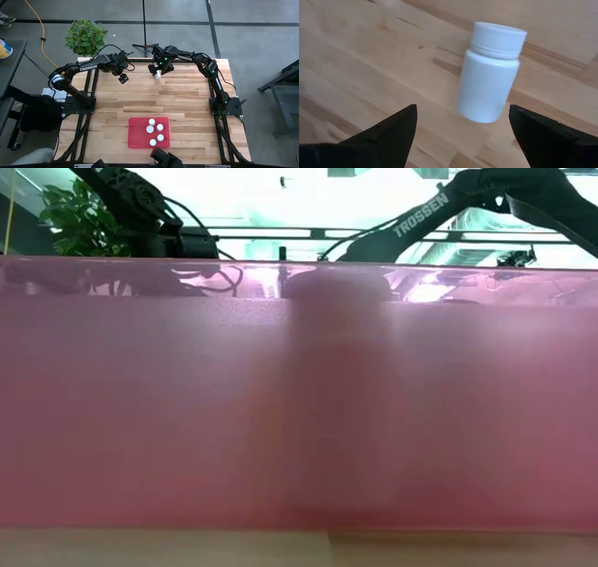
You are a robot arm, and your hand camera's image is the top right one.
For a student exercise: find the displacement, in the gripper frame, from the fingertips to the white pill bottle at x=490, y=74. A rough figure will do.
The move is 16 mm right, 27 mm up and 0 mm forward.
